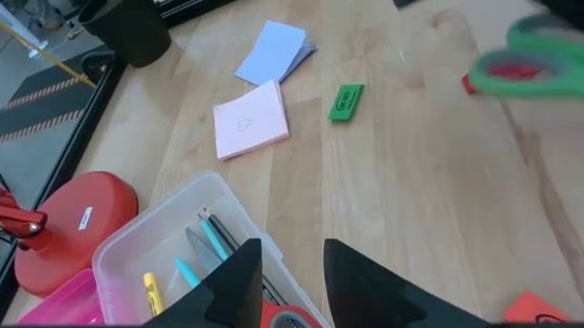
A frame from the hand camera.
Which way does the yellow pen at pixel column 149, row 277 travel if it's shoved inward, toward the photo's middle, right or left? right
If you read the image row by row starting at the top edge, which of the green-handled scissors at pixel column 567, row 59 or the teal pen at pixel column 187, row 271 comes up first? the green-handled scissors
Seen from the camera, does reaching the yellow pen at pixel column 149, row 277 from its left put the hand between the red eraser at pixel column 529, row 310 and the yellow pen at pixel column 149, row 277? no
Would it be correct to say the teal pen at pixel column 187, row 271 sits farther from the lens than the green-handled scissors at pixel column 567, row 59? yes
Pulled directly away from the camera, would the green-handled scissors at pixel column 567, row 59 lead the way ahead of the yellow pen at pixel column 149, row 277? no
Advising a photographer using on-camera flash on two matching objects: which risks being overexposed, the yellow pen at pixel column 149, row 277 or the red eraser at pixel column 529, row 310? the red eraser
